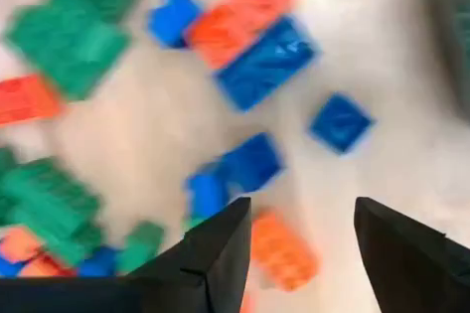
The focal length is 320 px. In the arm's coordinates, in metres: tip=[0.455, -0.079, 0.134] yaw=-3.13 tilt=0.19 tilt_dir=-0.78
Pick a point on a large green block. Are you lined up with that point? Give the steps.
Large green block: pixel (38, 182)
Where the gripper would land: (315, 137)
Gap right in the picture ≈ -0.213 m
Gap up in the picture ≈ -0.037 m
Picture right, in the arm's axes = (cos(yaw), sin(yaw)) = (cos(-3.13), sin(-3.13)) = (-1.000, -0.012)
Picture up, in the arm's axes = (-sin(yaw), cos(yaw)) = (0.012, -1.000)
Move = gap right * picture right + gap up * picture up = -0.213 * (-1.000, -0.012) + (-0.037) * (0.012, -1.000) = (0.213, 0.040) m
New position = tip + move = (0.455, -0.079) + (0.213, 0.040) = (0.668, -0.039) m
Distance to move = sqrt(0.213^2 + 0.040^2) = 0.217 m
Lined up (within 0.02 m)? 0.217 >= 0.02, so no
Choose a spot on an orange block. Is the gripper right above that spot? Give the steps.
Orange block: pixel (282, 254)
Where the gripper would land: (315, 137)
Gap right in the picture ≈ -0.022 m
Gap up in the picture ≈ -0.090 m
Picture right, in the arm's axes = (cos(yaw), sin(yaw)) = (cos(-3.13), sin(-3.13)) = (-1.000, -0.012)
Picture up, in the arm's axes = (-sin(yaw), cos(yaw)) = (0.012, -1.000)
Move = gap right * picture right + gap up * picture up = -0.022 * (-1.000, -0.012) + (-0.090) * (0.012, -1.000) = (0.021, 0.090) m
New position = tip + move = (0.455, -0.079) + (0.021, 0.090) = (0.476, 0.011) m
Distance to move = sqrt(0.021^2 + 0.090^2) = 0.092 m
Lined up (within 0.02 m)? 0.092 >= 0.02, so no
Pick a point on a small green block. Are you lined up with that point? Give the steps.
Small green block: pixel (143, 241)
Where the gripper would land: (315, 137)
Gap right in the picture ≈ -0.132 m
Gap up in the picture ≈ -0.083 m
Picture right, in the arm's axes = (cos(yaw), sin(yaw)) = (cos(-3.13), sin(-3.13)) = (-1.000, -0.012)
Picture up, in the arm's axes = (-sin(yaw), cos(yaw)) = (0.012, -1.000)
Move = gap right * picture right + gap up * picture up = -0.132 * (-1.000, -0.012) + (-0.083) * (0.012, -1.000) = (0.131, 0.085) m
New position = tip + move = (0.455, -0.079) + (0.131, 0.085) = (0.586, 0.006) m
Distance to move = sqrt(0.131^2 + 0.085^2) = 0.156 m
Lined up (within 0.02 m)? 0.156 >= 0.02, so no
